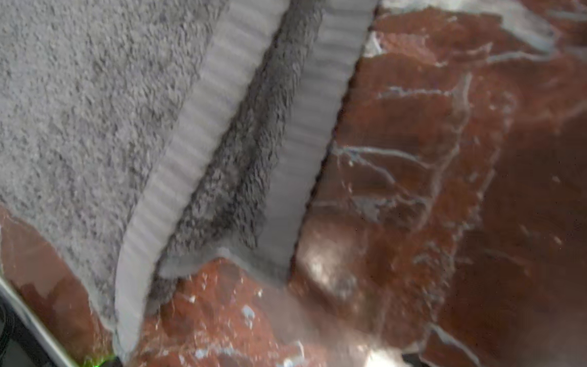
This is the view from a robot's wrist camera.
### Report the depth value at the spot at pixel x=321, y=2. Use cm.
11.7 cm, roughly.

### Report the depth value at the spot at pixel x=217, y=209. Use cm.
12.8 cm, roughly.

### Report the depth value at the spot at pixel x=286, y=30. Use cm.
11.8 cm, roughly.

